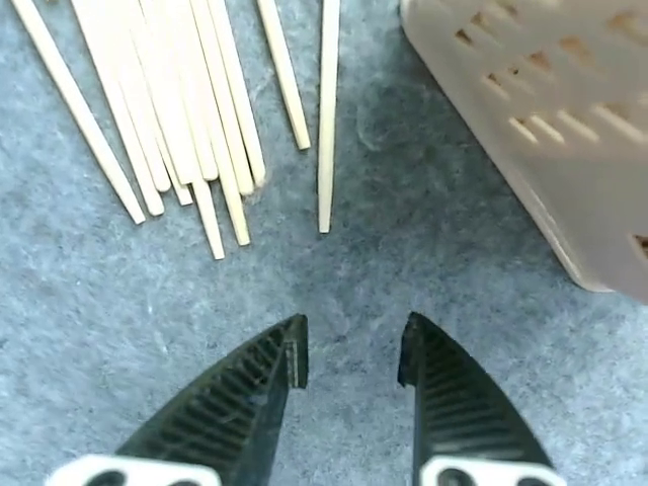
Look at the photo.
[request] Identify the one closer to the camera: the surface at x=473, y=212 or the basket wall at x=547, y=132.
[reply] basket wall at x=547, y=132
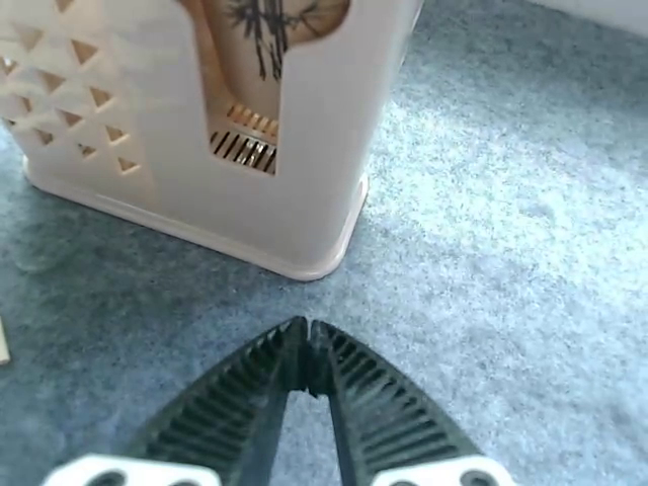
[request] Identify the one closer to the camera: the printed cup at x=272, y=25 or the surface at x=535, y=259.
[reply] printed cup at x=272, y=25
